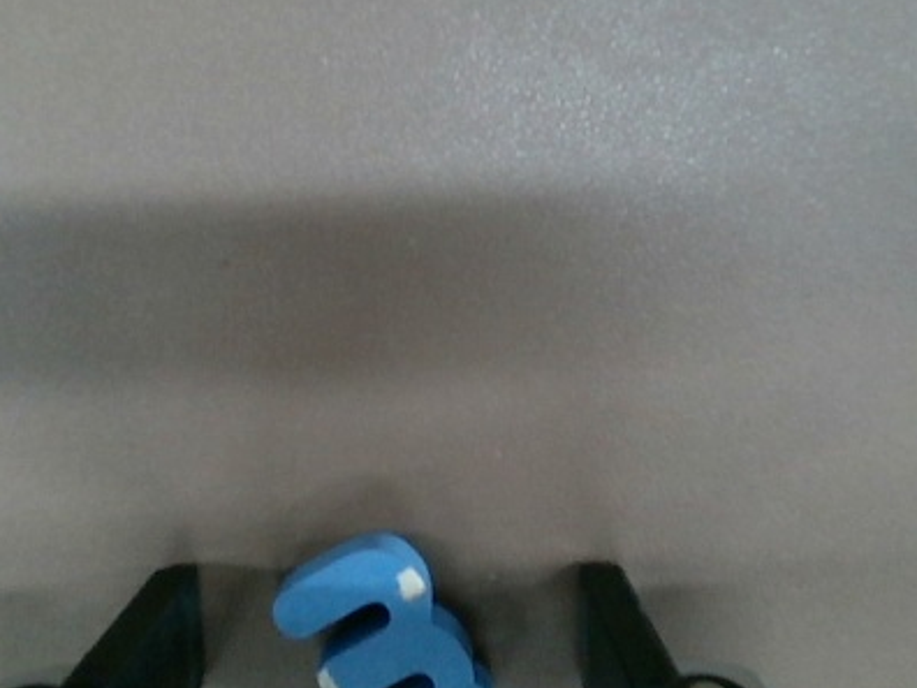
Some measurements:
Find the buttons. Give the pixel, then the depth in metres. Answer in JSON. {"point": null, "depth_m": null}
